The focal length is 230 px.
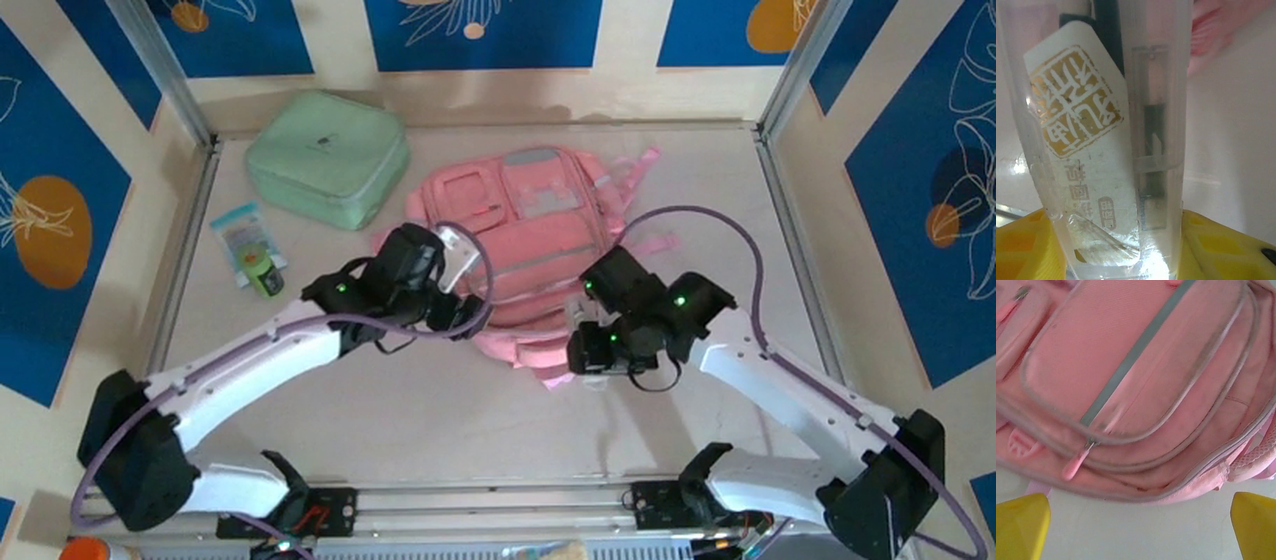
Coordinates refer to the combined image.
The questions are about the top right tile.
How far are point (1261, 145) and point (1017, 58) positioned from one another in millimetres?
204

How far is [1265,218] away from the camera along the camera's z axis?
0.728 feet

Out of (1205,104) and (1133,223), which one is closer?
(1133,223)

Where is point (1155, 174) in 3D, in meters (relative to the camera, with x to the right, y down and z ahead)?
(0.006, 0.011, 0.074)

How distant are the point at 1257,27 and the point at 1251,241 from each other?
0.565 feet

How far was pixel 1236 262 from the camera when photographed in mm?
61

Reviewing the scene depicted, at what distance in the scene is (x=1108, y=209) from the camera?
73mm

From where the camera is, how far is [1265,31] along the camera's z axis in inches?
7.19

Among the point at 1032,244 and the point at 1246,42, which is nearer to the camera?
the point at 1032,244

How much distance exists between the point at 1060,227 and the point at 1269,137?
0.19 m

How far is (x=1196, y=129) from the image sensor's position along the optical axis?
0.21 meters

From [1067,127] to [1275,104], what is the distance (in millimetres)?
188

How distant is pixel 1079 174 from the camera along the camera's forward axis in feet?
0.23

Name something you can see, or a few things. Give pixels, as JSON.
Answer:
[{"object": "clear plastic sleeve", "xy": [1089, 146]}]

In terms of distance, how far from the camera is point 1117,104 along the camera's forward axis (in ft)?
0.21

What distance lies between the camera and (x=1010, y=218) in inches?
11.21

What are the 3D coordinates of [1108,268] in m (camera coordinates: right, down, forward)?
(-0.010, 0.046, 0.081)

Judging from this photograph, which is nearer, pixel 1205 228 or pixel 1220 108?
pixel 1205 228
